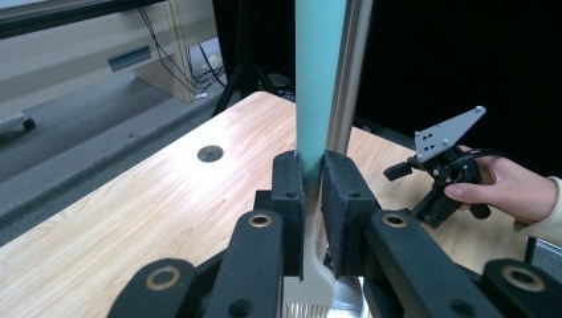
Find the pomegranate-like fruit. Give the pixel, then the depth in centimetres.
not in view
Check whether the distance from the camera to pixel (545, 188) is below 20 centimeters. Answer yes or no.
no
